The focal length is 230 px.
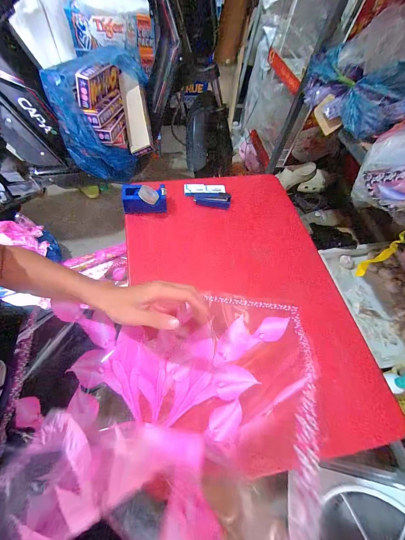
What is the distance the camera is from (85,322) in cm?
41.2

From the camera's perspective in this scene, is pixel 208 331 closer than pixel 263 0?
Yes

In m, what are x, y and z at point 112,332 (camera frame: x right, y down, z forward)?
(-0.172, 0.118, 0.409)

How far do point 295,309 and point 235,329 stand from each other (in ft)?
0.431

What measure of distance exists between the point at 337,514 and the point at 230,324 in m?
0.664

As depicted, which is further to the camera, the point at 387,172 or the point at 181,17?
the point at 181,17

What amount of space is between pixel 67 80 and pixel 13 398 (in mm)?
851

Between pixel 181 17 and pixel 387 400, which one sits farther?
pixel 181 17

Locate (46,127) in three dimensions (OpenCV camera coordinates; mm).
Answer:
(-535, -482, 736)

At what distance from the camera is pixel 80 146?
78.1cm

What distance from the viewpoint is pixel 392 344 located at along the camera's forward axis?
0.821 metres

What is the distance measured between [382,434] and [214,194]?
0.559 meters

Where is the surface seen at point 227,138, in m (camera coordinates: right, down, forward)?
(0.105, -0.600, 1.056)

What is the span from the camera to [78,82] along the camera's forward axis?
64.5cm

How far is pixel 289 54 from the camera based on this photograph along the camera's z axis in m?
1.089

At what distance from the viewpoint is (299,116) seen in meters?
1.035

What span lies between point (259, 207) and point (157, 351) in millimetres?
415

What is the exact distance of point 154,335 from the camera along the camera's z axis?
415 mm

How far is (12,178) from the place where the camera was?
2.699 feet

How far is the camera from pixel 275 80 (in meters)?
1.132

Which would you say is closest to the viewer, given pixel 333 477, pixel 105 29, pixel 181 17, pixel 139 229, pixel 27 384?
pixel 27 384

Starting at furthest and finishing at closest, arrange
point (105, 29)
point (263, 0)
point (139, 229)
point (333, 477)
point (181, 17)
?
point (263, 0)
point (105, 29)
point (181, 17)
point (333, 477)
point (139, 229)

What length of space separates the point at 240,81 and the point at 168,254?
174.0cm
